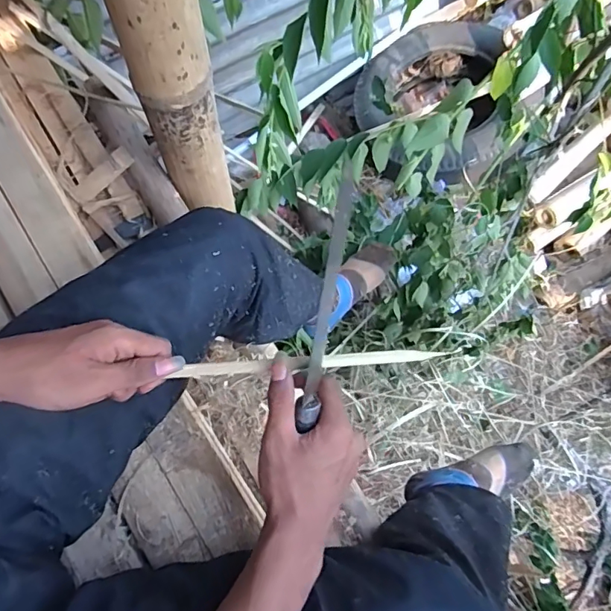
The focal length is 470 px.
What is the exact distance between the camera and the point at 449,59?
1.47 metres

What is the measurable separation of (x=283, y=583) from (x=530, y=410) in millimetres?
1042

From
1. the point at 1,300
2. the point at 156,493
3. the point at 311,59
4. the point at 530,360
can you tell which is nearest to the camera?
the point at 156,493

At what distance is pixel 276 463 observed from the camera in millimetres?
346

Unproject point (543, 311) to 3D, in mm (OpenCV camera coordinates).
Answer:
(649, 15, 1295)

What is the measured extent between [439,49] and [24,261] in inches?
54.33

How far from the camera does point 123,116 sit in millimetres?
635

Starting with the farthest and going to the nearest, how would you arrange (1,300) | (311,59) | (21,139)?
(311,59), (21,139), (1,300)

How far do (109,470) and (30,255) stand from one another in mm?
261

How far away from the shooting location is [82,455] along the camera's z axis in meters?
0.39

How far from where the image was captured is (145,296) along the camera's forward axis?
1.340ft

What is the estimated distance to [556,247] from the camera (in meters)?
1.32

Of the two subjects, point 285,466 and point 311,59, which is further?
point 311,59

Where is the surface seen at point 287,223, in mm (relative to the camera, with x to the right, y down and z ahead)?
(-53, -239, 1390)

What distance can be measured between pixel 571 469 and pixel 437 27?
4.247ft

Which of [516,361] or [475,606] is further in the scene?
[516,361]

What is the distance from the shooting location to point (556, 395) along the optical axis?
1.22 meters

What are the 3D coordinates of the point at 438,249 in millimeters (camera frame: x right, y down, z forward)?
(228, -95, 813)

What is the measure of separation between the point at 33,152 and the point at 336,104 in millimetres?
1272

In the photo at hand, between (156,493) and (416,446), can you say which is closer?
(156,493)

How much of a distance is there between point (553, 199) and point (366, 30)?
788mm

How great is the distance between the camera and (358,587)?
0.36m

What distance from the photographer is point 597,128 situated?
4.094ft
